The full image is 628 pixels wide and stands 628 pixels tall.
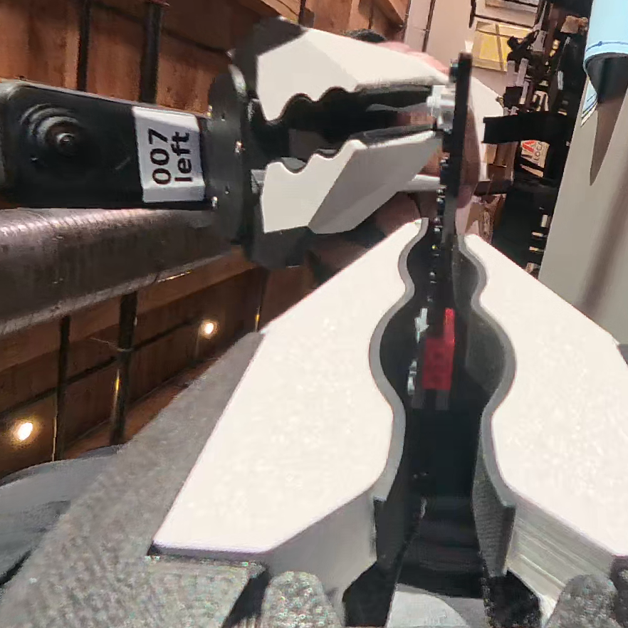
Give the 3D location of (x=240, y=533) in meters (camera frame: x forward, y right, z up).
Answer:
(0.071, -0.007, -0.025)

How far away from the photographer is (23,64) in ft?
11.041

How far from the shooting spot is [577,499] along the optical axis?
6.6 centimetres

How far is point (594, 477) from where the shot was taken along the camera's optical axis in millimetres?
68

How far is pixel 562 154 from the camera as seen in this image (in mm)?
3526

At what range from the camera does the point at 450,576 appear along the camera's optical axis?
26.7 cm

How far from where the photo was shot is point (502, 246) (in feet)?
5.962

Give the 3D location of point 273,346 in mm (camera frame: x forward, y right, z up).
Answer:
(97, -5, -5)

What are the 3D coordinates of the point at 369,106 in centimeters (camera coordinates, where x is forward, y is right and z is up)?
(17.6, 1.9, 6.5)

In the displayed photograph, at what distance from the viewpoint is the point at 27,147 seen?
23.1 centimetres

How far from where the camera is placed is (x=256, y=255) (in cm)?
24.3

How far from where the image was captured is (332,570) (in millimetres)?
73
